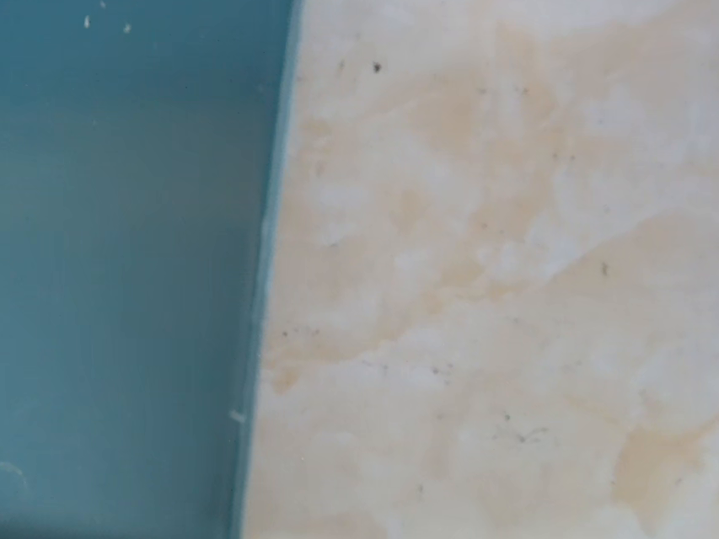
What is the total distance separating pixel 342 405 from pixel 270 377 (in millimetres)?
17

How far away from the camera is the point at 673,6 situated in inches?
5.81

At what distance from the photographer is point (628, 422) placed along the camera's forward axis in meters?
0.138

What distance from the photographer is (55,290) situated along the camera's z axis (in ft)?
0.384

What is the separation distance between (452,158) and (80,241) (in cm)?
8.5

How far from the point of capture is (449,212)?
0.138m

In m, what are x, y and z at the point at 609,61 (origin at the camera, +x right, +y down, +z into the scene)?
(0.049, -0.040, 0.145)

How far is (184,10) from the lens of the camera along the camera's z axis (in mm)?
129

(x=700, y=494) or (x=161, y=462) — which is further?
(x=700, y=494)

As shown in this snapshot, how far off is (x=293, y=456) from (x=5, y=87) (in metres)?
0.106

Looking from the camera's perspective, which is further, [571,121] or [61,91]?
[571,121]

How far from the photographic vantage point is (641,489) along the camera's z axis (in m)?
0.137

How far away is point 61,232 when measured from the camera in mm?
119

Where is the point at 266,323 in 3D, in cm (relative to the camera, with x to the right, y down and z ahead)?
(-2.2, 1.2, 13.0)

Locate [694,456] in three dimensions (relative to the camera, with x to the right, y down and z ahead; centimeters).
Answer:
(6.5, 3.7, 13.9)

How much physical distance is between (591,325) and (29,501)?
12.9 centimetres

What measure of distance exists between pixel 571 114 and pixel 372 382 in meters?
0.068

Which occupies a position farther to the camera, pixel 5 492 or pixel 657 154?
pixel 657 154

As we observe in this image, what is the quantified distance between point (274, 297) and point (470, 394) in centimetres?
4.7

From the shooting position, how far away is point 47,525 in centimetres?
11.1

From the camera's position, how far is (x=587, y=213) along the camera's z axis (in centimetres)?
14.1
